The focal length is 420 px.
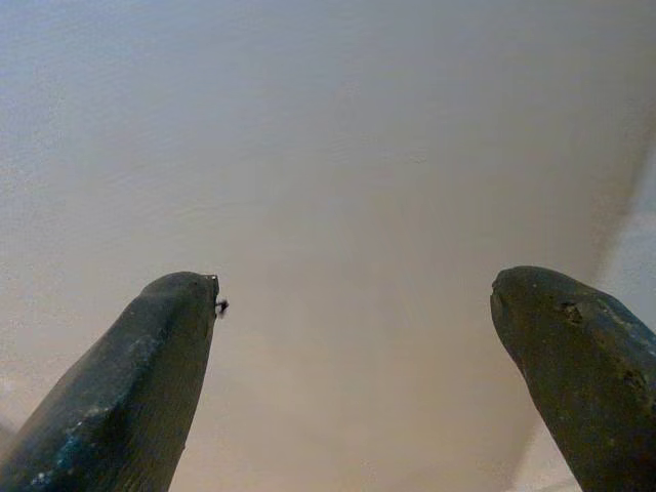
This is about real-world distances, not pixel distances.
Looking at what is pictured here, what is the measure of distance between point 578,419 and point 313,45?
0.231 metres

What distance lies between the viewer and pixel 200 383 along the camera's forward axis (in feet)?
0.300

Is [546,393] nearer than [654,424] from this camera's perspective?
No

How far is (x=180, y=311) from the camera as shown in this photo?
0.249 feet

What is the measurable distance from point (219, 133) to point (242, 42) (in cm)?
5.6

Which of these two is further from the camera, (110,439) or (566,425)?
(566,425)

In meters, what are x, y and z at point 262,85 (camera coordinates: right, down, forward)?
(-0.038, -0.096, 0.252)

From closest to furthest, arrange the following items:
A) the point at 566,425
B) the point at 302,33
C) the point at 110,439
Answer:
the point at 110,439 < the point at 566,425 < the point at 302,33

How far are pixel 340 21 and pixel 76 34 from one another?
146mm

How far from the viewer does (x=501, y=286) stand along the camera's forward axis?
9.9cm

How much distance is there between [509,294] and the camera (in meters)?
0.094

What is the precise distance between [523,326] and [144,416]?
0.074 metres

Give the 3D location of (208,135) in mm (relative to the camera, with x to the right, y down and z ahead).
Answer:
(-74, -68, 263)

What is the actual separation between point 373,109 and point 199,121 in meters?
0.110

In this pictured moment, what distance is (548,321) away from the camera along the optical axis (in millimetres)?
78

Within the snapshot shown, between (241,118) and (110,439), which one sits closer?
(110,439)

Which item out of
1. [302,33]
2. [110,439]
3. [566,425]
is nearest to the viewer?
[110,439]

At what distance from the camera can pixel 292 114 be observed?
262 mm

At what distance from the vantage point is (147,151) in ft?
0.865

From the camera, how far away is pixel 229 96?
0.253 m

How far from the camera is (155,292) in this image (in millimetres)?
81

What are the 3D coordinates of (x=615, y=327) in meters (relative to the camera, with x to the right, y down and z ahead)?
(0.046, 0.013, 0.066)

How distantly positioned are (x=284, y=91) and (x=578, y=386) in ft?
0.751
